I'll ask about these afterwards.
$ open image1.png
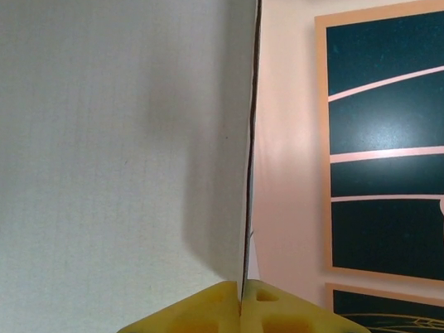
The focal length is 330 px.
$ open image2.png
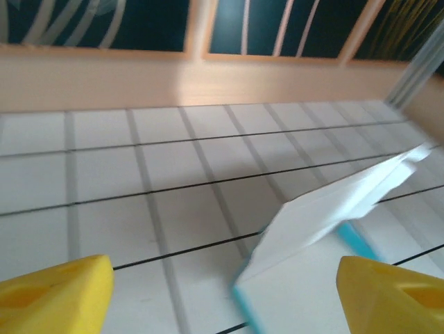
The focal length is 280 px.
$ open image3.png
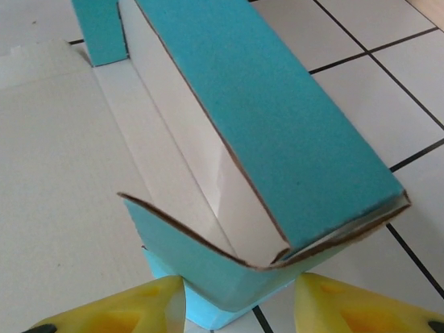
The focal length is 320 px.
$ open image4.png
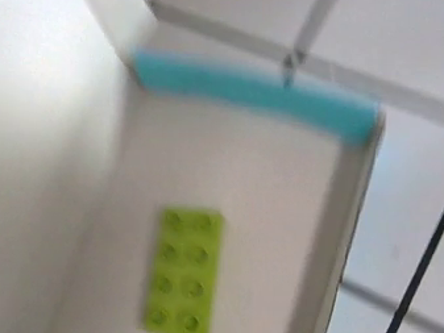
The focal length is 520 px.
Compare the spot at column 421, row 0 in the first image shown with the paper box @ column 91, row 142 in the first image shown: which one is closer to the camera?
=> paper box @ column 91, row 142 in the first image shown
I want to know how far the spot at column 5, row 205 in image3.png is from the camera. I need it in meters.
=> 0.177
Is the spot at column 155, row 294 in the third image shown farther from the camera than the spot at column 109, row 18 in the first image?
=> no
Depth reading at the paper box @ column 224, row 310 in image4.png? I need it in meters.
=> 0.261
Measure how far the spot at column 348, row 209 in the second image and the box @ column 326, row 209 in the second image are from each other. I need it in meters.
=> 0.074
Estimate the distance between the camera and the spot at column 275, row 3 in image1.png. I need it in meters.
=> 0.338
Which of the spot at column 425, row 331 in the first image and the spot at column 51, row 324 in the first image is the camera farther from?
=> spot at column 425, row 331 in the first image
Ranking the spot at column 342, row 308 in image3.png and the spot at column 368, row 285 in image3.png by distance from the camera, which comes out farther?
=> spot at column 368, row 285 in image3.png
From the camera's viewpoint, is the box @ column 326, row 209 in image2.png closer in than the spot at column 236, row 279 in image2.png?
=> yes
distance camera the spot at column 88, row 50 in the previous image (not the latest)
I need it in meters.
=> 0.219
